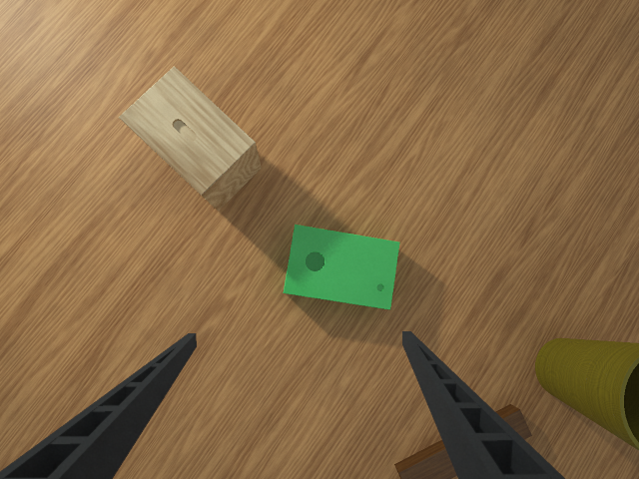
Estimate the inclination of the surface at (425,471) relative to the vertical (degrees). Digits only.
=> 90
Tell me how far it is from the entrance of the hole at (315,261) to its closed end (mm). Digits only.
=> 5
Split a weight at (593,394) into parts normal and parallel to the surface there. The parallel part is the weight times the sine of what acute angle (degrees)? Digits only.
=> 84
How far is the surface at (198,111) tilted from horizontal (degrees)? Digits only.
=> 0
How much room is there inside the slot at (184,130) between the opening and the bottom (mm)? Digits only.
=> 3
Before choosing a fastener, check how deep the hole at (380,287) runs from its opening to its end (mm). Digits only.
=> 3
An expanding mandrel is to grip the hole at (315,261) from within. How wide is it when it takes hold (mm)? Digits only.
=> 17
